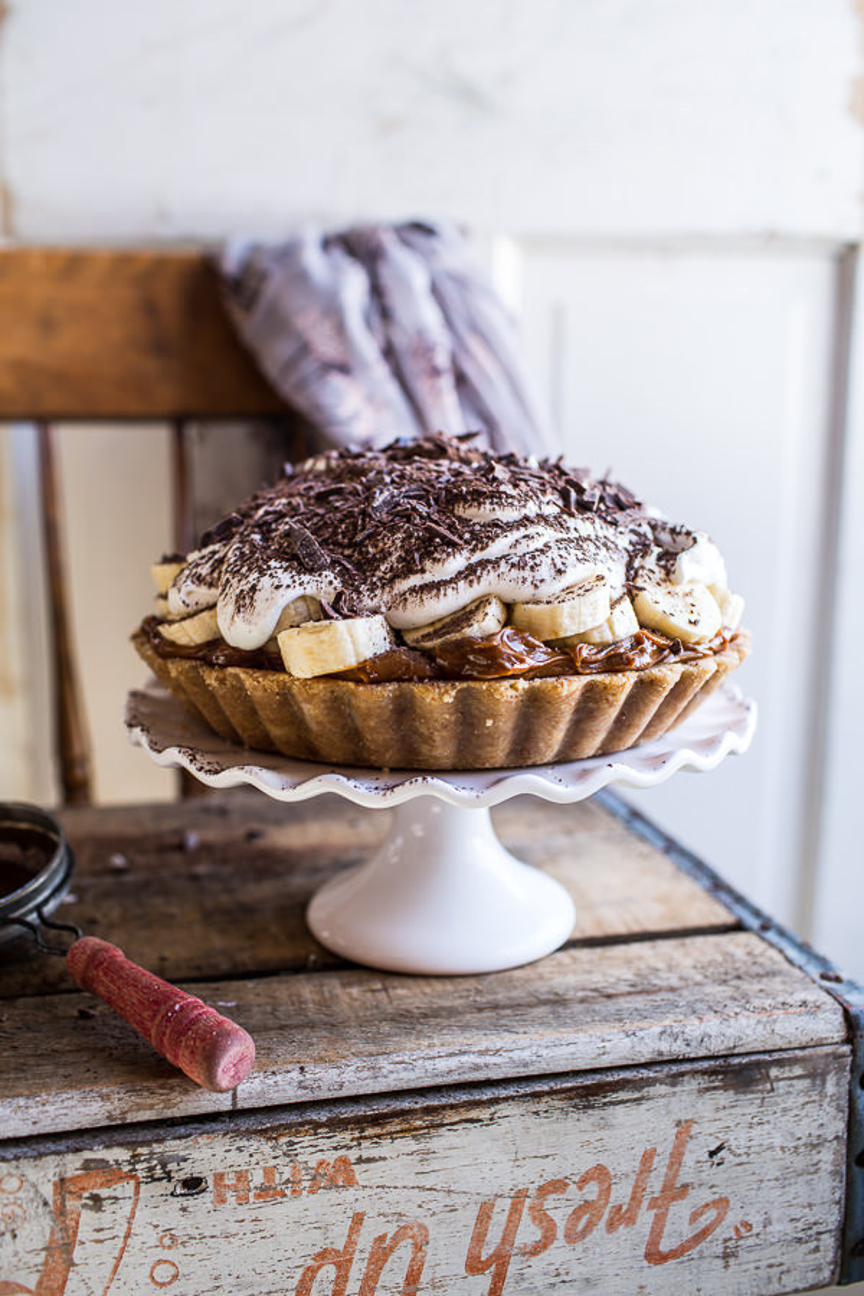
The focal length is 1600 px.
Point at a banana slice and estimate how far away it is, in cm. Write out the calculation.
Position in the image: (333, 644)
Opposite edges: (282, 655), (392, 634)
Span in pixels = √((392 - 282)² + (655 - 634)²) = 112 px
Real span ≈ 4.1 cm
Depth = focal length × real span / span in pixels = 1600 × 4.1 / 112 = 58.6 cm
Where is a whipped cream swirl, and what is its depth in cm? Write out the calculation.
Position in the image: (419, 539)
Opposite edges: (186, 565), (700, 534)
Span in pixels = √((700 - 186)² + (565 - 534)²) = 515 px
Real span ≈ 20.1 cm
Depth = focal length × real span / span in pixels = 1600 × 20.1 / 515 = 62.4 cm
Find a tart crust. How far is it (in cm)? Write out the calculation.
Position in the image: (444, 713)
Opposite edges: (189, 709), (716, 687)
Span in pixels = √((716 - 189)² + (709 - 687)²) = 527 px
Real span ≈ 20.2 cm
Depth = focal length × real span / span in pixels = 1600 × 20.2 / 527 = 61.3 cm
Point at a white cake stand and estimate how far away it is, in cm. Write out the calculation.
Position in the image: (437, 834)
Opposite edges: (130, 735), (743, 748)
Span in pixels = √((743 - 130)² + (748 - 735)²) = 613 px
Real span ≈ 26.3 cm
Depth = focal length × real span / span in pixels = 1600 × 26.3 / 613 = 68.6 cm
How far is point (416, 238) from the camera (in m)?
1.054
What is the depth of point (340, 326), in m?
0.999
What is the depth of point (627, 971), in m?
0.681
